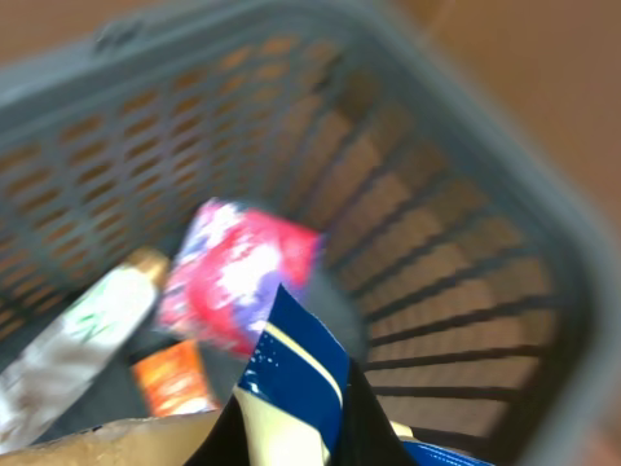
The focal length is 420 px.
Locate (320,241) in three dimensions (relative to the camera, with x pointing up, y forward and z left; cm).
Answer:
(-0.9, 42.6, -0.9)

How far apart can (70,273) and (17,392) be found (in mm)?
98

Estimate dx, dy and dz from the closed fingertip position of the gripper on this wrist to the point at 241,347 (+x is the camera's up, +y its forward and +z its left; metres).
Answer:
(-0.066, 0.267, 0.055)

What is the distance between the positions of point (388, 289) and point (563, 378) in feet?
0.61

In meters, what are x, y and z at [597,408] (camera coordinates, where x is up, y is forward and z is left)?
(-0.083, 0.203, -0.135)

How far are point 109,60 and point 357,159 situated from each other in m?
0.19

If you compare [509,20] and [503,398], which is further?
[509,20]

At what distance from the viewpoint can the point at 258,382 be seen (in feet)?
0.25

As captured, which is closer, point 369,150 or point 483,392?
point 483,392

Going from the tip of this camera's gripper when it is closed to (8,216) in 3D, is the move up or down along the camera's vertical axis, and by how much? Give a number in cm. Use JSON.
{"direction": "up", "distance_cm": 4.3}

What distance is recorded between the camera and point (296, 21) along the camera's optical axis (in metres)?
0.27

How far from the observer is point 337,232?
405 millimetres

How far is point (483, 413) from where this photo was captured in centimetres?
24.9

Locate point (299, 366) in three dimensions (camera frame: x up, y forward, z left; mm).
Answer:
(-26, 80, 2)

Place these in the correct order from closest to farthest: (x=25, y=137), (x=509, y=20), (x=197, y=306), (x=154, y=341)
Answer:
1. (x=25, y=137)
2. (x=197, y=306)
3. (x=154, y=341)
4. (x=509, y=20)

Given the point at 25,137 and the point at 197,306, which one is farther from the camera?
the point at 197,306

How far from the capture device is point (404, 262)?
1.198ft

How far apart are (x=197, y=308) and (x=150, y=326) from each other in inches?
2.74

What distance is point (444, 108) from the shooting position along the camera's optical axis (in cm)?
26.1

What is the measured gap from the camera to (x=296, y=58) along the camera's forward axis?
29.6cm

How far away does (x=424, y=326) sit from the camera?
0.36 meters

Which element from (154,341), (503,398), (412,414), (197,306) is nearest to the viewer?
(503,398)

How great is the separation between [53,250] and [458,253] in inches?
11.44

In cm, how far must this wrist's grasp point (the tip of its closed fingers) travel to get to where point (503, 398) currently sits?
19.9

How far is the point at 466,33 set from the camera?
49.0 cm

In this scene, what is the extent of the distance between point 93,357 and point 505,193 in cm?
32.9

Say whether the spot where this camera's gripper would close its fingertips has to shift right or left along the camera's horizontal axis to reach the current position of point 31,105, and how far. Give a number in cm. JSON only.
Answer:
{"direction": "left", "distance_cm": 12.3}
